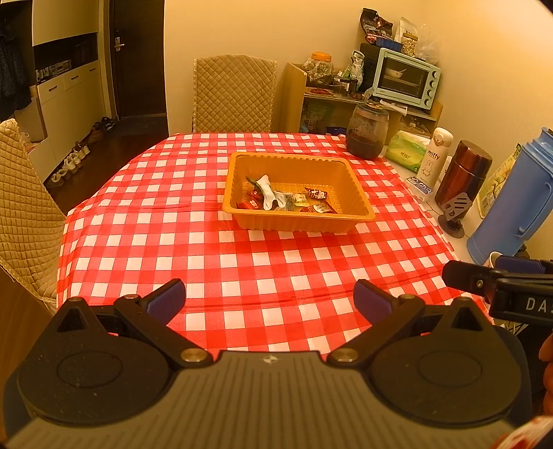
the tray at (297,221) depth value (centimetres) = 46
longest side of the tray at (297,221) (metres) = 0.28
